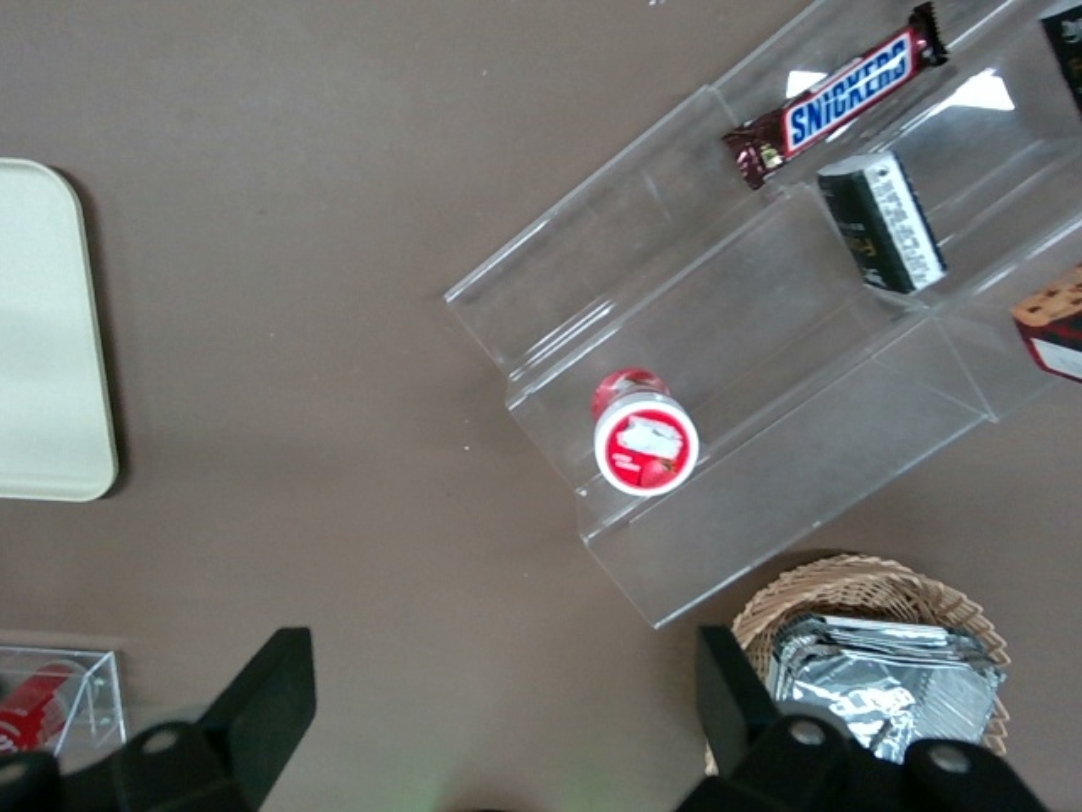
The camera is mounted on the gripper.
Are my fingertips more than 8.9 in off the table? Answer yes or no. yes
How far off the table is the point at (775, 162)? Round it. roughly 2 in
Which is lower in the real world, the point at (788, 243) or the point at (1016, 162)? the point at (1016, 162)
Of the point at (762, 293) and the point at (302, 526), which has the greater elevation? the point at (762, 293)
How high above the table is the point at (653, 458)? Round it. roughly 7 in
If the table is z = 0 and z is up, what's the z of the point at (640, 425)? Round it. roughly 7 in
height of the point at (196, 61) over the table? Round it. roughly 0 in
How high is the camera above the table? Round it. roughly 20 in
